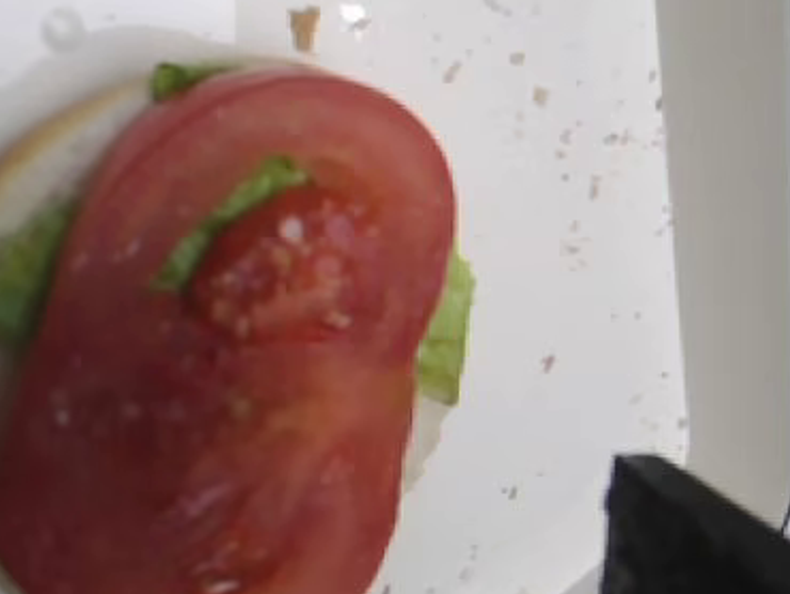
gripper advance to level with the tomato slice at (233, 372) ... 1.0 inches
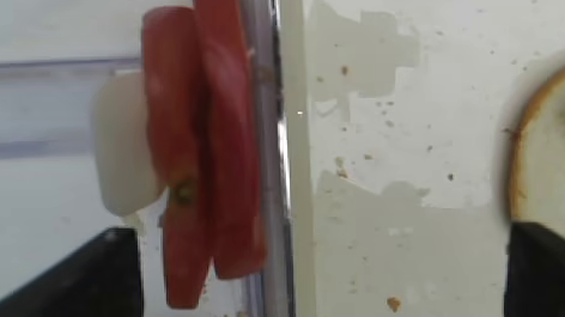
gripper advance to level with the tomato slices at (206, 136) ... 1.8 inches
